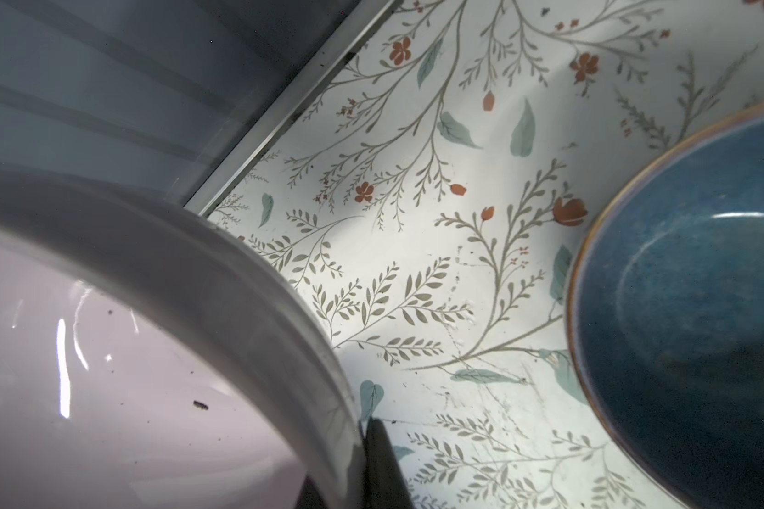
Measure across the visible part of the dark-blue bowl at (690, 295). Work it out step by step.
Actual size ~ 12.2 cm
Edge pixels: (689, 138), (689, 507)
Size in the image = 507 - 138 = 369 px
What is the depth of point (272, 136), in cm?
26.3
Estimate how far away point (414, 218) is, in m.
0.212
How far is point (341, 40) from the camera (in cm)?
23.8
